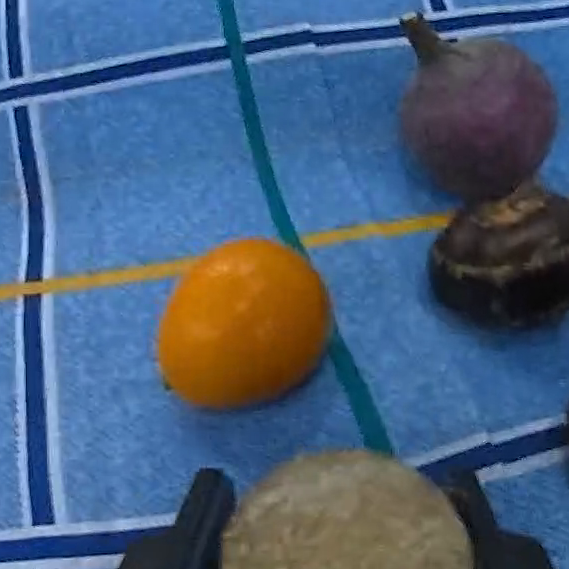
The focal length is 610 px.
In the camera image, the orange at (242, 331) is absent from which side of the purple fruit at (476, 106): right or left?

right

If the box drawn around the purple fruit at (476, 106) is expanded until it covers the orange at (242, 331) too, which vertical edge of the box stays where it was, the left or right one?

right

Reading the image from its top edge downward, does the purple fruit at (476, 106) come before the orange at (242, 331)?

yes

